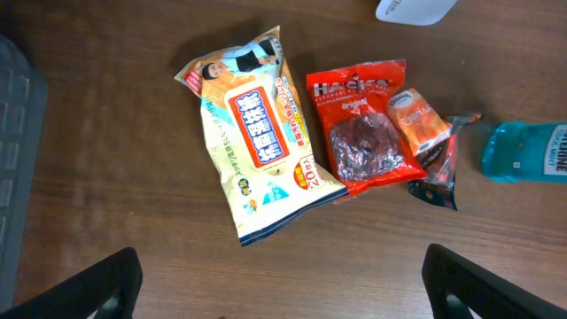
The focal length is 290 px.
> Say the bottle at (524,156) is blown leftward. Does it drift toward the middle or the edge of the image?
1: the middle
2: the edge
1
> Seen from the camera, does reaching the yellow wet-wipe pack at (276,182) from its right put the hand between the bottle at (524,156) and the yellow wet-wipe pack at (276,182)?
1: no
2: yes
2
